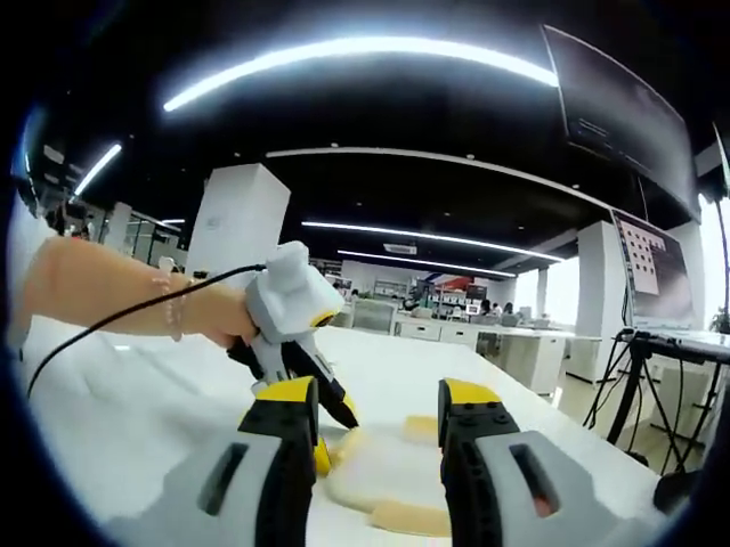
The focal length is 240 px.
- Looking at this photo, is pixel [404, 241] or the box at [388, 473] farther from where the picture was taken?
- pixel [404, 241]
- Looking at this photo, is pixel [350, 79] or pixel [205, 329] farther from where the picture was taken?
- pixel [350, 79]
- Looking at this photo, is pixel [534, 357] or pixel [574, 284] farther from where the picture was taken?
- pixel [574, 284]
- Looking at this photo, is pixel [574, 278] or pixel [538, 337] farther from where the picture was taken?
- pixel [574, 278]
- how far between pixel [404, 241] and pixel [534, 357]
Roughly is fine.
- 3.4m
